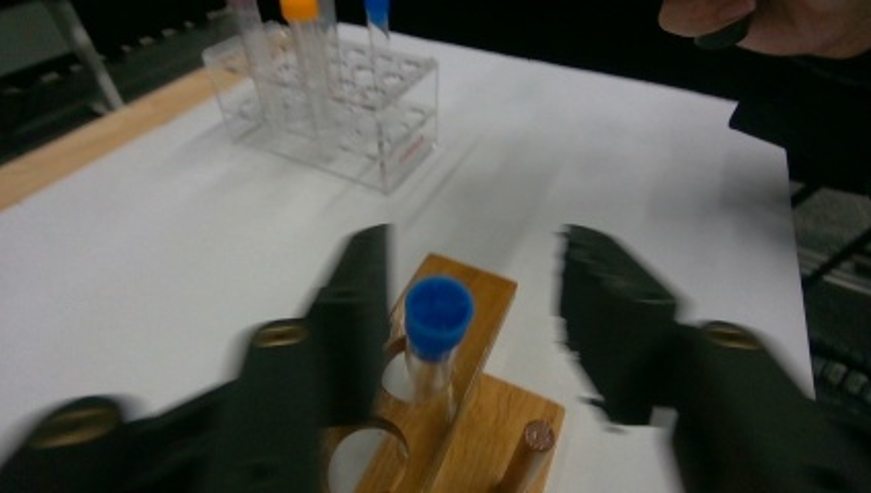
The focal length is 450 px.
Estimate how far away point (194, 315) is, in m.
0.25
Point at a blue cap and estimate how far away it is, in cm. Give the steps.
Position in the image: (440, 302)
Edges: (439, 276), (439, 358)
Apparent size = 358 - 276 = 82 px
Actual size ~ 2.0 cm
Distance = focal length * actual size / apparent size = 450 * 2.0 / 82 = 11.0 cm
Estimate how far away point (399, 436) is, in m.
0.12
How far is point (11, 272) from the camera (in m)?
0.27
